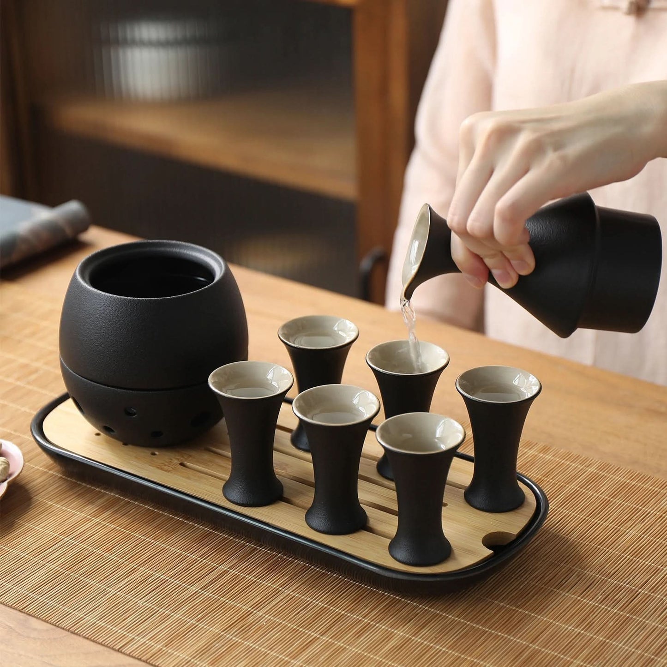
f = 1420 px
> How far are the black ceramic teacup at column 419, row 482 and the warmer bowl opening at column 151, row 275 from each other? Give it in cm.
23.4 cm.
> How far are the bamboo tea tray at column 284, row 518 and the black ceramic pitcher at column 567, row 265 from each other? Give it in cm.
19.6 cm.
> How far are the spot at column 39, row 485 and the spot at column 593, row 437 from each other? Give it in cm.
32.2 cm.
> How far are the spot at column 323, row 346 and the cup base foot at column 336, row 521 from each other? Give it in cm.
11.0 cm.
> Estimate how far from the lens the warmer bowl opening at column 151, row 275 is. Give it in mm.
827 mm.
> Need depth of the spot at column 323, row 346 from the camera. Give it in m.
0.787 m.
